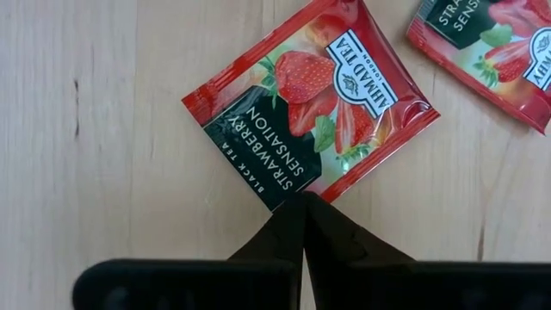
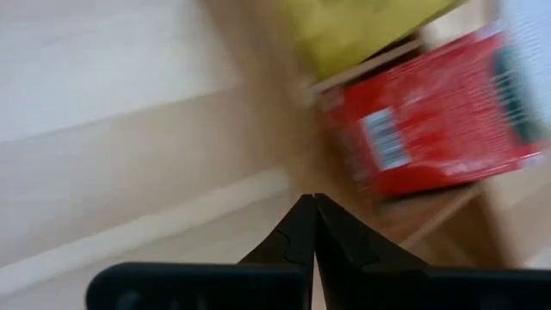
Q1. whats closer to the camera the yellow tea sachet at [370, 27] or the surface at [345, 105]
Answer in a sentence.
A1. The yellow tea sachet at [370, 27] is nearer.

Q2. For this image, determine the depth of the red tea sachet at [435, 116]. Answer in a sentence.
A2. The red tea sachet at [435, 116] sits about 12.7 centimeters away.

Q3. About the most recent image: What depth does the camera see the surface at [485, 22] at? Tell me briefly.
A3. About 21.7 centimeters.

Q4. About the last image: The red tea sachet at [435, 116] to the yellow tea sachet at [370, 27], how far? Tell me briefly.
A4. 5.0 centimeters

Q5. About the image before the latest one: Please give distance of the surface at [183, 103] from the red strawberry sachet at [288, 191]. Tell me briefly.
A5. 4.9 centimeters

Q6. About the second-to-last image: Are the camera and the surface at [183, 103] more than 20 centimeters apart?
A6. nope

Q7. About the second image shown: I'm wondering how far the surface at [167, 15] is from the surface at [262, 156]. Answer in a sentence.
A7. I get 8.2 centimeters.

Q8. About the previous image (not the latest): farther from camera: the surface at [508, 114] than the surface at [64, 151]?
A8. yep

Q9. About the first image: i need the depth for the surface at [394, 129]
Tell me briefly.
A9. 10.5 centimeters, roughly.

